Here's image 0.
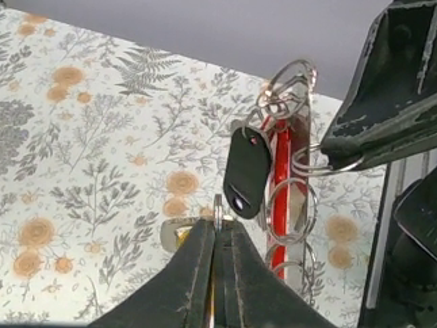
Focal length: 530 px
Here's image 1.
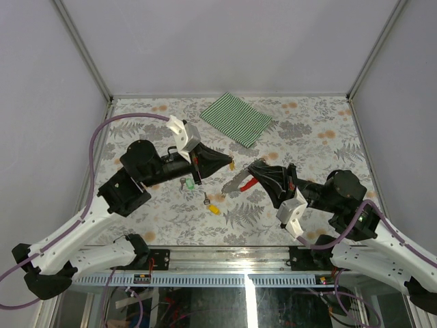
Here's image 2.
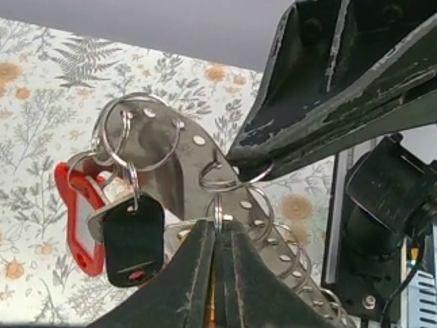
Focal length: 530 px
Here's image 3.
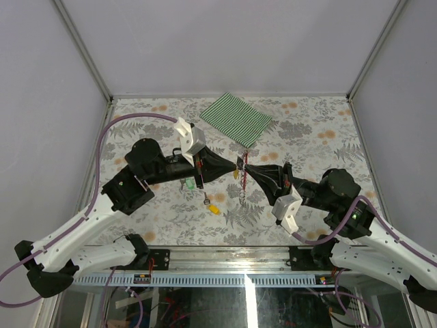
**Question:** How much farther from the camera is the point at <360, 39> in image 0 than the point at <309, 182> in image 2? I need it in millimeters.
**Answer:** 117 millimetres

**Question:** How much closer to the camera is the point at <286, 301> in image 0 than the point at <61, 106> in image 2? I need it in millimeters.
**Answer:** 629 millimetres

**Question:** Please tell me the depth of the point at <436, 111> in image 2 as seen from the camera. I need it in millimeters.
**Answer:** ~173 millimetres

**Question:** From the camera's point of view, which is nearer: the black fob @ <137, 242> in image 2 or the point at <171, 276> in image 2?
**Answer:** the point at <171, 276> in image 2

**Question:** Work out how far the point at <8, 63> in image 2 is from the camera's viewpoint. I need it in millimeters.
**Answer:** ~765 millimetres

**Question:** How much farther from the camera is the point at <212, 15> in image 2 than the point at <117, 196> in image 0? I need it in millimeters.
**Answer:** 167 millimetres

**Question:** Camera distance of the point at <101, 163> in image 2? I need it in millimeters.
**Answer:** ~167 millimetres

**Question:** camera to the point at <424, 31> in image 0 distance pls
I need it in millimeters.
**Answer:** ~203 millimetres

